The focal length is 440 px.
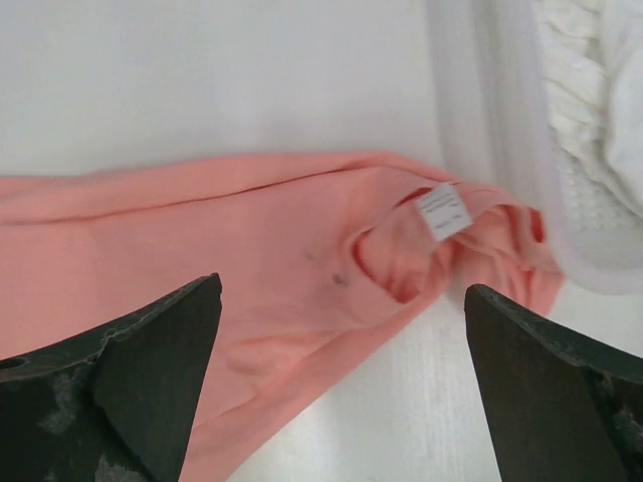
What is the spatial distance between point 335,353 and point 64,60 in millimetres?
322

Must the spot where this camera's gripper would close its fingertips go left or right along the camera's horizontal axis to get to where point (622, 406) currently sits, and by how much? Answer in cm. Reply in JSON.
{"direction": "right", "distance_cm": 3.8}

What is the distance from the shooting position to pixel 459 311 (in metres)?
0.335

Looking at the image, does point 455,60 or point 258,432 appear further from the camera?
point 455,60

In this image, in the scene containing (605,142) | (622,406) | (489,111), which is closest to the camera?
(622,406)

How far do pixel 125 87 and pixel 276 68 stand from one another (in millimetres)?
124

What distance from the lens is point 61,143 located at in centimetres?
35.6

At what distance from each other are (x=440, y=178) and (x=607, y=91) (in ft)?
0.487

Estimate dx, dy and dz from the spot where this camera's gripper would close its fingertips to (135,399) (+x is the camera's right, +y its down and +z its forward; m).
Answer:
(-0.046, 0.016, -0.055)

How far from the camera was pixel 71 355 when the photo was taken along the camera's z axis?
8.3 cm

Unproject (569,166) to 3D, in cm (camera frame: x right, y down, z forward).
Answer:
(20.5, -6.2, 34.4)

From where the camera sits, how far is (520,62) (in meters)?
0.252

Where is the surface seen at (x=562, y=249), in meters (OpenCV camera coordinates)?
(0.135, 0.005, 0.234)

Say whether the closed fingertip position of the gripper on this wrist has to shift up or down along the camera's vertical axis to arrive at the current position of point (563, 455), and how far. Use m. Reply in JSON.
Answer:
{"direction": "down", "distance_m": 0.023}

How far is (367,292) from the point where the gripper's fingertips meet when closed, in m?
0.178

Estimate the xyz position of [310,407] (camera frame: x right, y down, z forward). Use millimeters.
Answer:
(-7, 125, 328)

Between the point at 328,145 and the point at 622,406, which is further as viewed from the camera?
the point at 328,145

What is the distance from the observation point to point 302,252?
34.1 cm

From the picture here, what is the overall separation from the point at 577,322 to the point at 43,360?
36.1 centimetres

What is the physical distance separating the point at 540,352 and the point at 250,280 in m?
0.270

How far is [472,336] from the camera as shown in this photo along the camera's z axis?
13.6cm

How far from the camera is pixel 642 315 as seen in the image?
333 millimetres

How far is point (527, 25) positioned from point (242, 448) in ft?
1.129

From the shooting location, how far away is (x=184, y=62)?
1.194ft

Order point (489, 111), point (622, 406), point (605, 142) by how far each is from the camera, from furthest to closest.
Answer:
point (489, 111), point (605, 142), point (622, 406)

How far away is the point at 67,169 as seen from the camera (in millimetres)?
353

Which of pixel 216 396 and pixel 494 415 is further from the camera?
pixel 216 396
